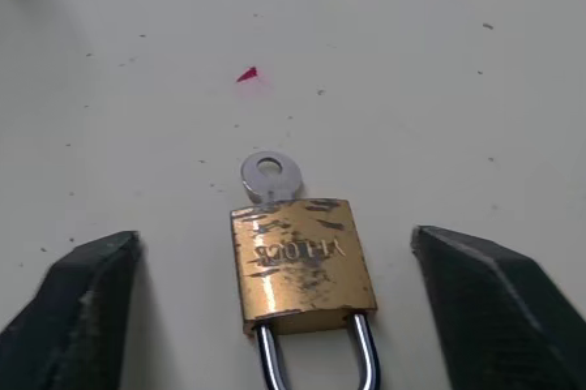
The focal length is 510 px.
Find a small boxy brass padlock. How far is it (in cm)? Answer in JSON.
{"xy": [303, 274], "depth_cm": 9.6}
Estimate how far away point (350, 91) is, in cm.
13.7
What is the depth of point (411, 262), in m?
0.11
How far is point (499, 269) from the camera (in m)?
0.07
